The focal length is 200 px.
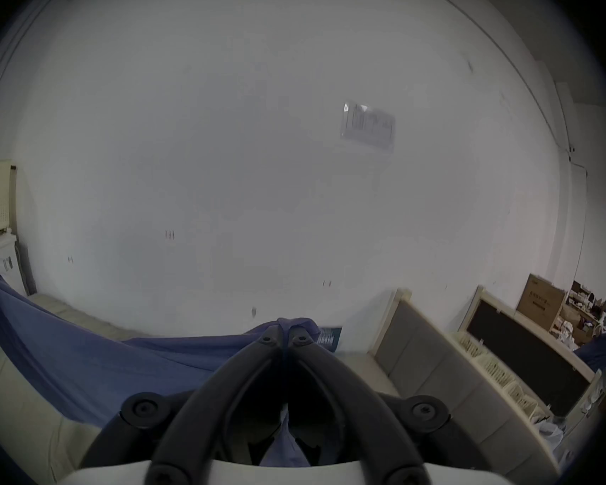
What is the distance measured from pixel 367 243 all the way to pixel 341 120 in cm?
47.8

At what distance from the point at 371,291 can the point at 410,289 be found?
235 millimetres

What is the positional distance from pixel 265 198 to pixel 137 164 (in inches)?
19.92

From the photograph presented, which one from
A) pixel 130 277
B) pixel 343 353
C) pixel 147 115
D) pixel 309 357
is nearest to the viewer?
pixel 309 357

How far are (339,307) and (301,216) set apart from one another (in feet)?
1.376

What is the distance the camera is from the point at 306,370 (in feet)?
0.237

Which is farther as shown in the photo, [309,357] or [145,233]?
[145,233]

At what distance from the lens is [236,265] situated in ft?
2.271

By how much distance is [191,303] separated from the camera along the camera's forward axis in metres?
0.689

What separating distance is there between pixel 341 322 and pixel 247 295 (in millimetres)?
433

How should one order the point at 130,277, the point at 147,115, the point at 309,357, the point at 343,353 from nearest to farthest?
the point at 309,357, the point at 147,115, the point at 130,277, the point at 343,353

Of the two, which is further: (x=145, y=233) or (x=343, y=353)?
(x=343, y=353)

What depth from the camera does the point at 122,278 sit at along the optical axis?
0.601m

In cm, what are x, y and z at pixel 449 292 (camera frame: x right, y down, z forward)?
(87.5, 29.1, 96.9)

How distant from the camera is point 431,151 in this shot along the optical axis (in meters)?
0.732

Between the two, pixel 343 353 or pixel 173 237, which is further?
pixel 343 353

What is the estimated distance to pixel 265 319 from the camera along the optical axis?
2.515ft

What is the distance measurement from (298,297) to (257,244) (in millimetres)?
265

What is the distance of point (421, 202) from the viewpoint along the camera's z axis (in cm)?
77.8

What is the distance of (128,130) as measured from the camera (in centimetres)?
48.0

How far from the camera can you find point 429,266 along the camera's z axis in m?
0.875

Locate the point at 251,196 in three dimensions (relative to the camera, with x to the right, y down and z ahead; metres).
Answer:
(-0.172, -0.156, 0.645)

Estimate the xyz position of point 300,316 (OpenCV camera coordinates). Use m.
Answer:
(-0.009, 0.306, 0.795)
